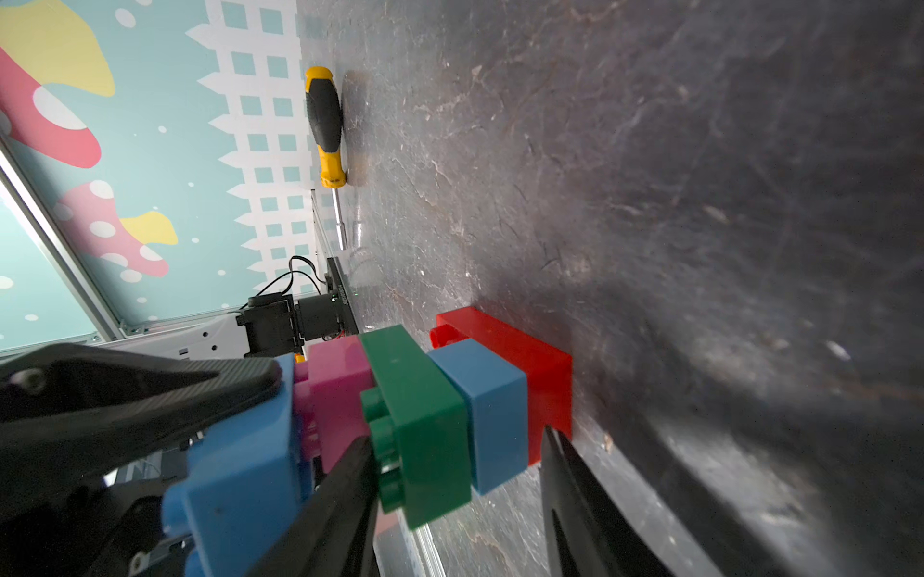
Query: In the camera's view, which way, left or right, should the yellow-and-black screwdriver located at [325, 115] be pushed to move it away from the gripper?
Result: Left.
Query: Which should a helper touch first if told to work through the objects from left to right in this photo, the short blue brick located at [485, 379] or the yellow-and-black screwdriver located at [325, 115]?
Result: The yellow-and-black screwdriver.
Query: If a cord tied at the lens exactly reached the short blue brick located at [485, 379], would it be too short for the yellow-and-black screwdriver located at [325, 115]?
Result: Yes.
